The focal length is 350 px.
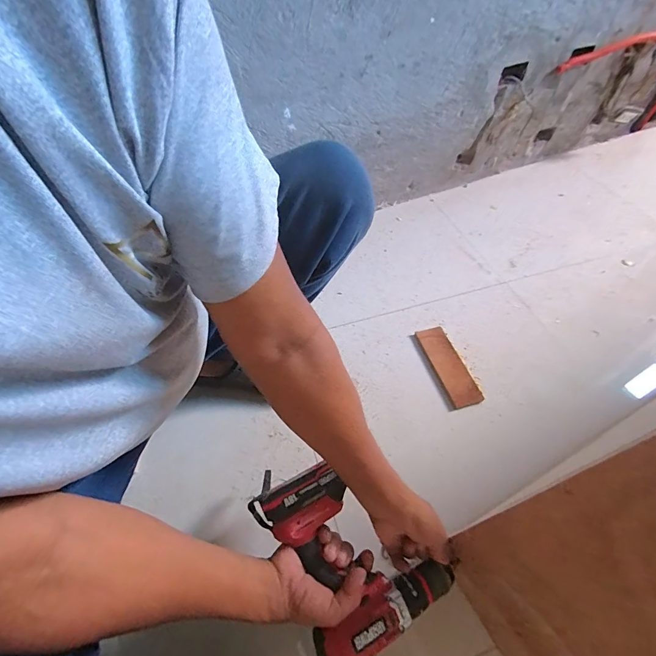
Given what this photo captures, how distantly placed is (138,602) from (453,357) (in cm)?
66.5

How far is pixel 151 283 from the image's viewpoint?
0.248 metres

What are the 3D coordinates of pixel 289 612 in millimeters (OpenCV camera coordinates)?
(-43, 322, 397)

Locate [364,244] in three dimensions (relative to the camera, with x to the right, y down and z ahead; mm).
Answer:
(104, -241, 1009)

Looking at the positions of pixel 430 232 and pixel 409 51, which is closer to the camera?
pixel 409 51

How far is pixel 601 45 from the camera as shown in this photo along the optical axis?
1.061 m

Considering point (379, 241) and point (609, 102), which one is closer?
point (379, 241)

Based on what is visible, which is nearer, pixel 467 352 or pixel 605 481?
pixel 605 481

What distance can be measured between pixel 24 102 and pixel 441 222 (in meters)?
1.075

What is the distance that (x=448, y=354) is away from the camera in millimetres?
772

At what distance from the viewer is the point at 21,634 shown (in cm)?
23.7

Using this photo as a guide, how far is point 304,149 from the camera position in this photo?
15.98 inches

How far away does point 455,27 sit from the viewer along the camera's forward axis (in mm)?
841

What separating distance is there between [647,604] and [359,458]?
0.785 ft

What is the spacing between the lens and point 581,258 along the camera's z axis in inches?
38.17

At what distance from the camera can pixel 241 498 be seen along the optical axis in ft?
1.974

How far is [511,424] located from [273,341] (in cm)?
57.9

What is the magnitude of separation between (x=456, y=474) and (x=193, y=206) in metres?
0.636

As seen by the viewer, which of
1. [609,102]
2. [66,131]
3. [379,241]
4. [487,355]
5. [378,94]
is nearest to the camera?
[66,131]

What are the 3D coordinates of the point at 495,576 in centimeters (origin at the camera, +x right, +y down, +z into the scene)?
(19.3, 28.7, 40.5)

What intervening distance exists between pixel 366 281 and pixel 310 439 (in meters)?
0.585

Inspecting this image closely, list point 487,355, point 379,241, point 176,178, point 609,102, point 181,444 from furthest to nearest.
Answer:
point 609,102 > point 379,241 > point 487,355 > point 181,444 > point 176,178

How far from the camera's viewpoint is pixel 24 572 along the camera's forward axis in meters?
0.237
